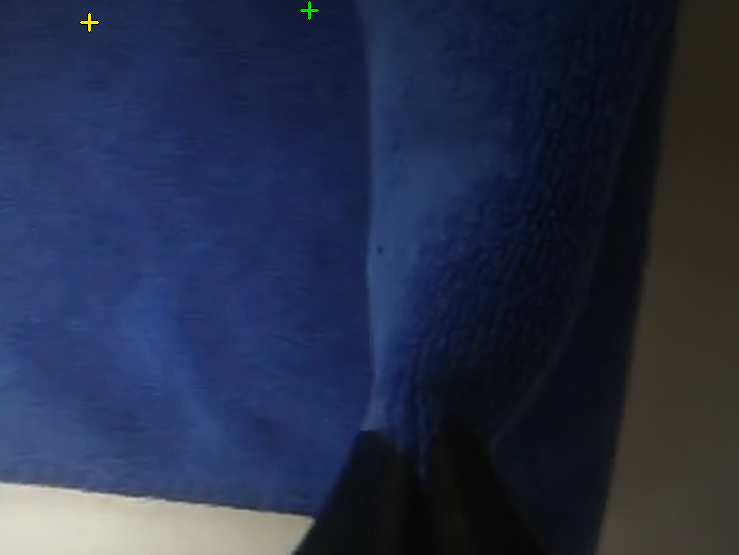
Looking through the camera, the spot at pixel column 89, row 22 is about 0.192 m away.
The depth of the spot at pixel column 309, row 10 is 0.183 m.
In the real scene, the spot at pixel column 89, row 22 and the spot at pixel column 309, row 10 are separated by 0.044 m, point to point.
